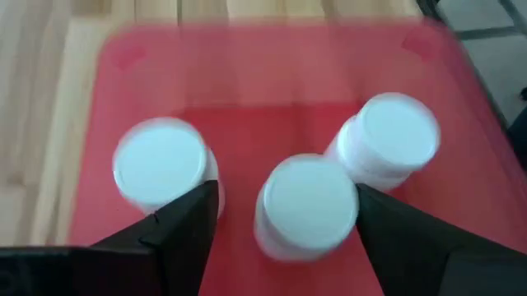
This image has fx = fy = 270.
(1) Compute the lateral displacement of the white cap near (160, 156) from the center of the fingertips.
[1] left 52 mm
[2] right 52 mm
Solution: [1] left 52 mm
